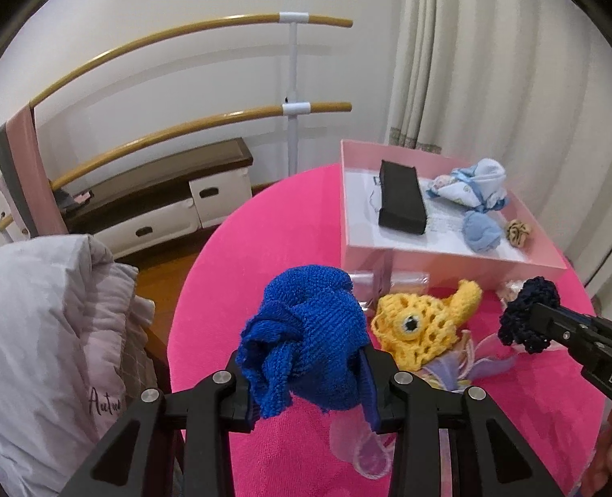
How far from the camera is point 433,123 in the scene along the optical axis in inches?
43.37

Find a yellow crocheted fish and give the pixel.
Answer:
[422, 327]

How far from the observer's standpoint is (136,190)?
98.9 cm

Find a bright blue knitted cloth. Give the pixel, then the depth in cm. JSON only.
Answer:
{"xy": [309, 339], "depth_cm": 8.2}

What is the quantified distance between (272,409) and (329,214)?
0.948 ft

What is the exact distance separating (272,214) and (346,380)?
276 millimetres

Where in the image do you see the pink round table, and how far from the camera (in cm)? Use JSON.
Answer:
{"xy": [269, 234], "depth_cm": 30.8}

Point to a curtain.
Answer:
(491, 85)

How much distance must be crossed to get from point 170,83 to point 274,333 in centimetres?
135.5

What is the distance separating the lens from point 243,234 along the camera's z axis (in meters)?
0.308

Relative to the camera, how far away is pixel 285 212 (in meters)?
0.341

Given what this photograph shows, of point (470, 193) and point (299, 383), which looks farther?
point (470, 193)

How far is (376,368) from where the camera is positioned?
3.13 inches

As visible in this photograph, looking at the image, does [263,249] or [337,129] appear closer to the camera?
[263,249]

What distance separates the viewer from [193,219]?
3.590ft

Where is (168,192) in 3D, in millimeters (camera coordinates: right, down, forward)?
(-659, -273, 1061)

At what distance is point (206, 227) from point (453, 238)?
3.623ft

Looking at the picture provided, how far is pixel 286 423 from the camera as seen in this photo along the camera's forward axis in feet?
0.504

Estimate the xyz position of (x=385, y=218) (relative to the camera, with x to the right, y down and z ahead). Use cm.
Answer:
(9.6, -3.6, 29.4)

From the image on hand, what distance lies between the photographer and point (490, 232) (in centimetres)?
25.2

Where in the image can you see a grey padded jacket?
(38, 327)

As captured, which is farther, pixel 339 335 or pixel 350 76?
pixel 350 76
